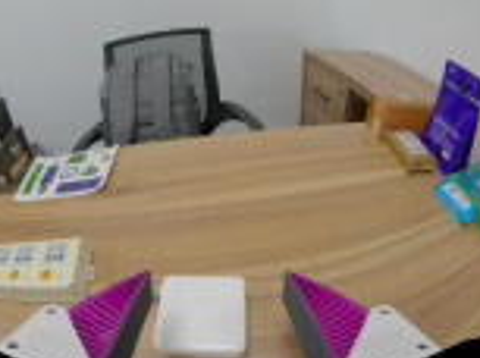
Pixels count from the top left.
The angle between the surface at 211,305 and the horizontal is 1°.
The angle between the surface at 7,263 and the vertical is 89°.
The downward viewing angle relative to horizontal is 38°.
